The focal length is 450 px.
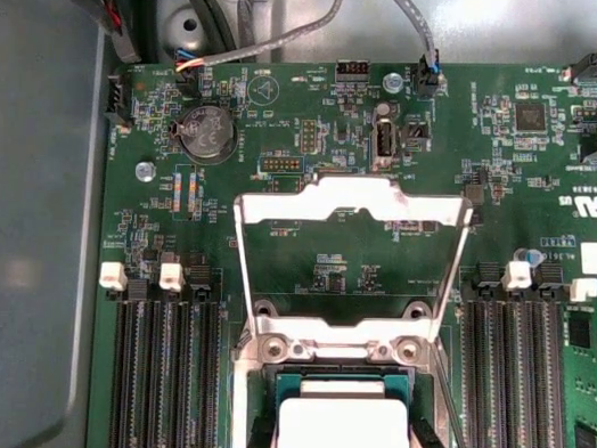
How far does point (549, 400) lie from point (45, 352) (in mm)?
168

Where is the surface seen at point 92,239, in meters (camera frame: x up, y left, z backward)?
(-0.006, 0.076, -0.166)

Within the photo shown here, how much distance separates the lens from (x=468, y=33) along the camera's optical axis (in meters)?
0.19

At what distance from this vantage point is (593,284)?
14.2cm

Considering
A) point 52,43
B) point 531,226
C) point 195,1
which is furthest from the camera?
point 195,1

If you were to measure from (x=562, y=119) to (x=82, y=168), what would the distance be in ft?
0.59

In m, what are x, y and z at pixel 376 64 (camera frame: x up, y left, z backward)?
(0.062, -0.030, -0.175)

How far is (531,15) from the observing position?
0.628 feet

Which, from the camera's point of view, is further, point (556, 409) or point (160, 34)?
point (160, 34)

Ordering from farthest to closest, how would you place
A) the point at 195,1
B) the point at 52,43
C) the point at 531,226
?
the point at 195,1
the point at 531,226
the point at 52,43

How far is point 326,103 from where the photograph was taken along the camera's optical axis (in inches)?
6.86

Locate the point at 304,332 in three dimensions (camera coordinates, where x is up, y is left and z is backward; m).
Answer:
(-0.037, -0.002, -0.153)

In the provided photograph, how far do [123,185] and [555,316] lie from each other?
0.16 meters

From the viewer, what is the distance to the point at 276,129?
0.569 ft

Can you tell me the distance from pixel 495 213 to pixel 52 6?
16.6 centimetres

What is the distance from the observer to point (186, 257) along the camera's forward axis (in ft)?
0.55

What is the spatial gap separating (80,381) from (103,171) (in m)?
0.08

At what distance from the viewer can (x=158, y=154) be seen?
17.4cm

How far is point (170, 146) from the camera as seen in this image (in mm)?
174

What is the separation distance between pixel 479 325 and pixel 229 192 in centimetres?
10.2

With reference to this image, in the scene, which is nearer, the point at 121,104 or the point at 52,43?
the point at 52,43

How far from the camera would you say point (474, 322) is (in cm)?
15.8

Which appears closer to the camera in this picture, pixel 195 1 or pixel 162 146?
pixel 162 146
